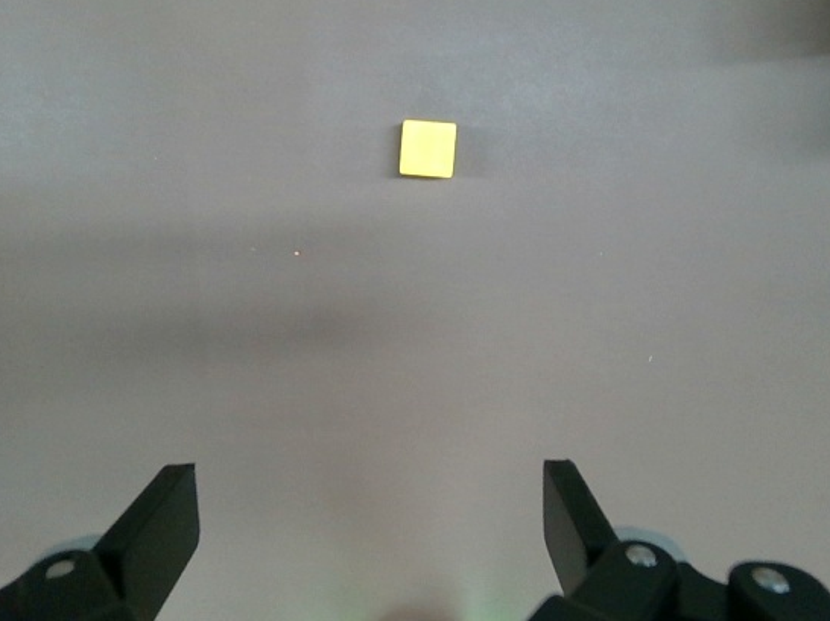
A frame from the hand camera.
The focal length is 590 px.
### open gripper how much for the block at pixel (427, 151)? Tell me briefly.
Side to side, the width of the block at pixel (427, 151) is about 5.2 cm.

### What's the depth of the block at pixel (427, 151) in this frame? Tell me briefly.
The block at pixel (427, 151) appears at a camera distance of 54.9 cm.

